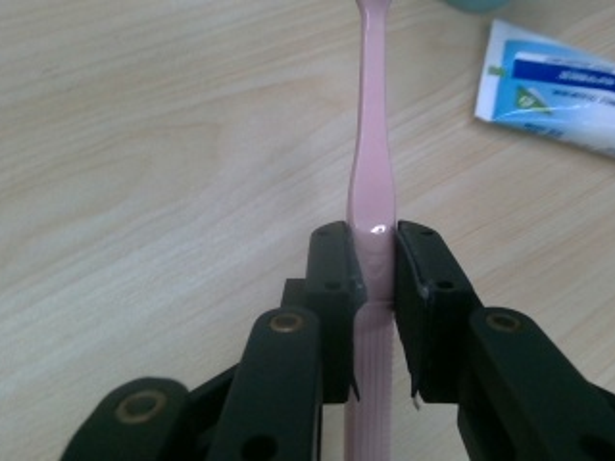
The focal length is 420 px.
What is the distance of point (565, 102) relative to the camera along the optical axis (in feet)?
0.591

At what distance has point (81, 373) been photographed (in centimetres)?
14.3

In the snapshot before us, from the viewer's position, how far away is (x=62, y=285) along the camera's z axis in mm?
149

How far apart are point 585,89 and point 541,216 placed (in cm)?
6.1

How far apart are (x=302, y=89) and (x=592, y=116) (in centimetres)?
13.0

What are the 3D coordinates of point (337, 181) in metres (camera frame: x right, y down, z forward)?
(0.013, -0.020, 0.172)

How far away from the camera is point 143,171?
16.2 cm

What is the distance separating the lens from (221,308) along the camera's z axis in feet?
0.504

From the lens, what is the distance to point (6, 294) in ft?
0.478

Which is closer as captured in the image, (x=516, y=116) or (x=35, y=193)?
(x=35, y=193)

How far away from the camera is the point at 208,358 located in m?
0.149

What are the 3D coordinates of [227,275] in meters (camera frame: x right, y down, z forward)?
(-0.029, 0.017, 0.157)

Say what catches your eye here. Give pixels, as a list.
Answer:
- pink toothbrush [371,183]

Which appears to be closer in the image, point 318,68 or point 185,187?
point 185,187

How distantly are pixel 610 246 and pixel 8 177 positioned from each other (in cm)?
25.0

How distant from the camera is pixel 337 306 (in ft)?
0.236

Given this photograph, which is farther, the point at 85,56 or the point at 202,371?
the point at 85,56

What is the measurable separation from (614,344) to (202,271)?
0.572 ft
